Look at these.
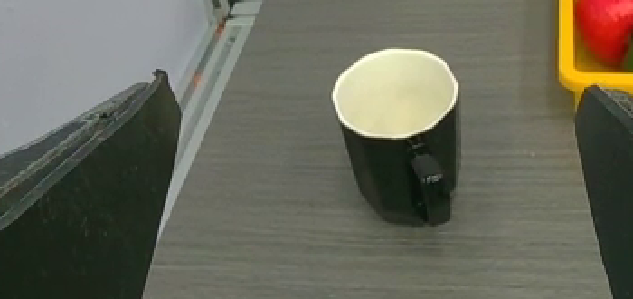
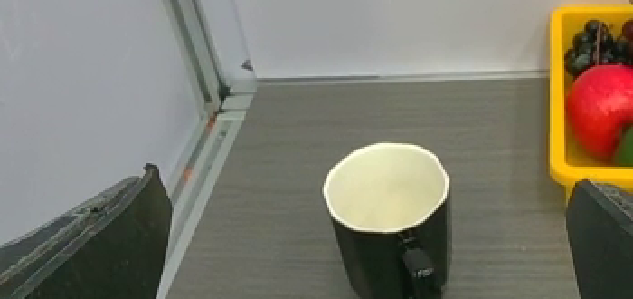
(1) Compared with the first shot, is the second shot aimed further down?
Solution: no
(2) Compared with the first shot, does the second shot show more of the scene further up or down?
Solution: up
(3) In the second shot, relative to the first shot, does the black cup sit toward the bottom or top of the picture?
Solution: bottom
